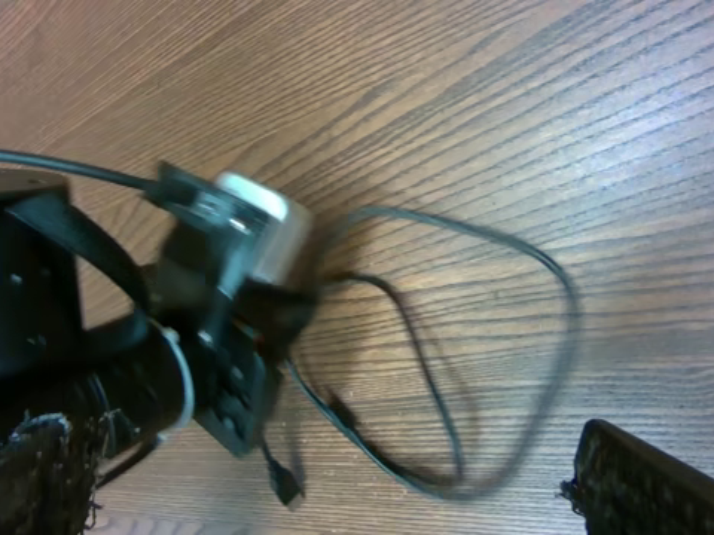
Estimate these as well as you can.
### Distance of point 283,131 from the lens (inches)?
13.2

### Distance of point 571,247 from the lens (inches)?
10.0

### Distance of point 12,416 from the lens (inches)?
6.5

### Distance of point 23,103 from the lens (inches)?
19.3

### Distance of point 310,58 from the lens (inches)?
12.6

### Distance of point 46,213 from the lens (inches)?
6.1

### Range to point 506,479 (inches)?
10.9

